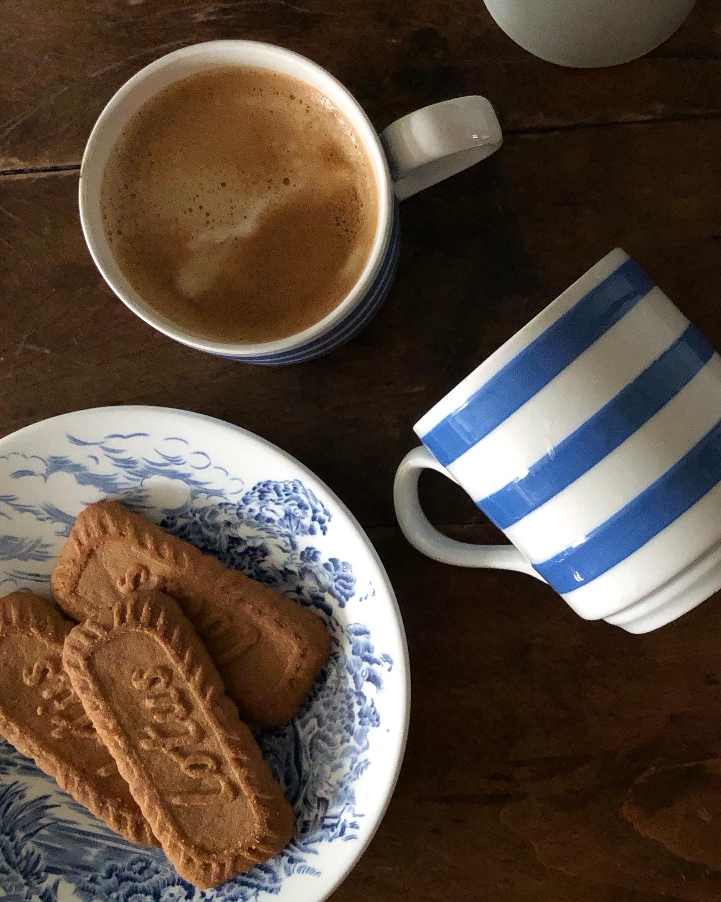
<question>Longest side of the rectangular biscuit at (176, 739) — how long? A rough figure will do.</question>
<answer>83mm</answer>
<question>For my lab report, what is the width of the white ceramic mug at (389, 160)? A rough figure will do.</question>
<answer>81mm</answer>
<question>Please work out how wide the rectangular biscuit at (176, 739) is. A rough figure will do.</question>
<answer>37mm</answer>
<question>Camera distance of the mug handle at (432, 536)? A rough figure will do.</question>
<answer>335mm</answer>
<question>Give your best guess for how wide the mug filled with coffee is. A rough figure will do.</question>
<answer>89mm</answer>
